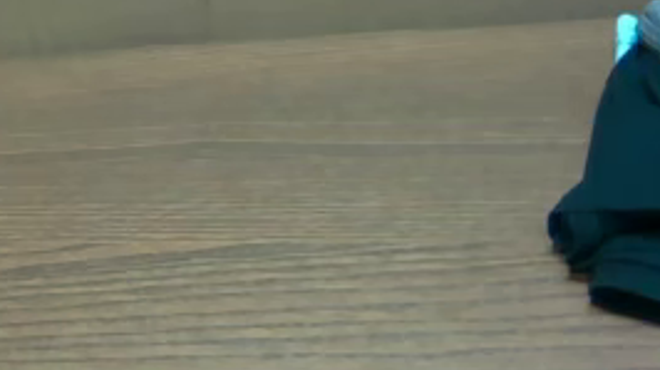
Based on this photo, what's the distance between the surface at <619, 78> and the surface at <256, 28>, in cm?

about 26.2 centimetres

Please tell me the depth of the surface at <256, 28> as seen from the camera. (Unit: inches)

about 24.8 inches

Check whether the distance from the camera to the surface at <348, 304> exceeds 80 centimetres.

no

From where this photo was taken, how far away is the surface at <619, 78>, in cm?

about 50.1 centimetres

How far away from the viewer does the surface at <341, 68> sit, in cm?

about 56.9 centimetres

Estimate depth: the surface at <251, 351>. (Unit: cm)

about 34.6 centimetres

